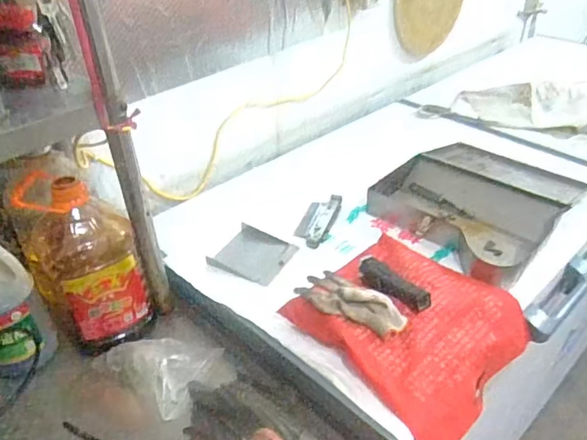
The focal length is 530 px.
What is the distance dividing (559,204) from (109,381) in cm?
90.2

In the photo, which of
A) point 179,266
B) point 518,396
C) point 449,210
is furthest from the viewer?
point 518,396

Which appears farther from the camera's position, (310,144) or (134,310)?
(310,144)

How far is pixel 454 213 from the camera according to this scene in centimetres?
112.2

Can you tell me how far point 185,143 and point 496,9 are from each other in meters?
1.483

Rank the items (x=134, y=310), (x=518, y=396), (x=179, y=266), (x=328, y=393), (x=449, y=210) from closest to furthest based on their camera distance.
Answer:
(x=328, y=393), (x=134, y=310), (x=179, y=266), (x=449, y=210), (x=518, y=396)

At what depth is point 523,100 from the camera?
4.913ft

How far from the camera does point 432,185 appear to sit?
46.82 inches

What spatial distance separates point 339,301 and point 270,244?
10.19 inches

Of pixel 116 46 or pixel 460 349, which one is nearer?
pixel 460 349

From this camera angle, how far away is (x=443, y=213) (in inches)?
44.14

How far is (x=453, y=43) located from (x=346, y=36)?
0.819 meters

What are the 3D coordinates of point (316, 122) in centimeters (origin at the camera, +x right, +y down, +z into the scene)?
(6.5, -27.0, 147.7)

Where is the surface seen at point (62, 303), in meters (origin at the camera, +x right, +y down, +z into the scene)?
(-0.372, 0.135, 0.880)

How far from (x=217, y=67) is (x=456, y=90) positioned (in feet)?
2.481

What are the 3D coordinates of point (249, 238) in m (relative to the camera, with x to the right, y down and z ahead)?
(-0.088, 0.037, 1.075)

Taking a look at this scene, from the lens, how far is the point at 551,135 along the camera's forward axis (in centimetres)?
140.9

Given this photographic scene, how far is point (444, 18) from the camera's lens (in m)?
1.669

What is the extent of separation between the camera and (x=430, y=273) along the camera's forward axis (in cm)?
92.3

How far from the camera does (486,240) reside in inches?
41.46

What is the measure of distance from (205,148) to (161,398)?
0.644 meters

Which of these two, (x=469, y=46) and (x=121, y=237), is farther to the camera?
(x=469, y=46)

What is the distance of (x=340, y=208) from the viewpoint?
1.148 metres
